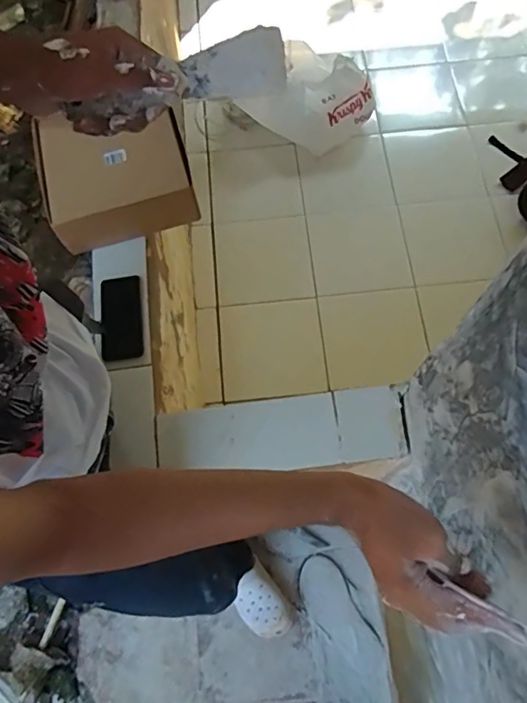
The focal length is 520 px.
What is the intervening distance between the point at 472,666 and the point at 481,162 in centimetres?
160.6

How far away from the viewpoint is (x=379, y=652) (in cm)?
123.4

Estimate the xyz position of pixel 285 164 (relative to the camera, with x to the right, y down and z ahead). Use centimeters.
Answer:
(7.4, -63.6, 176.8)

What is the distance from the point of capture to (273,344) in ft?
5.08

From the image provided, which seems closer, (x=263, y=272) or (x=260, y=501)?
(x=260, y=501)

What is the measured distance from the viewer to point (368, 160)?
174.9 centimetres

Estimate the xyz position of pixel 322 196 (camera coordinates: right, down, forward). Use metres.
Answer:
(0.193, -0.508, 1.706)

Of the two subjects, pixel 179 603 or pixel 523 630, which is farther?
pixel 179 603

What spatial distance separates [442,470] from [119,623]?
993mm

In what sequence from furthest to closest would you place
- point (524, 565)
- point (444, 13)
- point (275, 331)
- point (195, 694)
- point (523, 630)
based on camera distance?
point (444, 13) → point (275, 331) → point (195, 694) → point (524, 565) → point (523, 630)

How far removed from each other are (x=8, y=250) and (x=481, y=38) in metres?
2.36

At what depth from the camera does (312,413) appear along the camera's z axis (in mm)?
871

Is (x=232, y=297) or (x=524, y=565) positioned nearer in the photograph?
(x=524, y=565)

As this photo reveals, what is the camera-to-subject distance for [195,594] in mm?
789

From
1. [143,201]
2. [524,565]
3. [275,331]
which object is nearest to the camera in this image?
[524,565]

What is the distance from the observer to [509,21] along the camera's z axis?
2.08 m

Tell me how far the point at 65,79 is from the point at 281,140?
1.49 metres

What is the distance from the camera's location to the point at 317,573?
1.32 m

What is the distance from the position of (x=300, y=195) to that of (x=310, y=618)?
4.119ft

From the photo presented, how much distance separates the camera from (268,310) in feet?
5.22

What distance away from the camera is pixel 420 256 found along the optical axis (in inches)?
64.18

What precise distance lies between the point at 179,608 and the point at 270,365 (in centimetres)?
81.9

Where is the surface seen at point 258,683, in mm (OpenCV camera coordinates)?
(-13, 798, 1253)
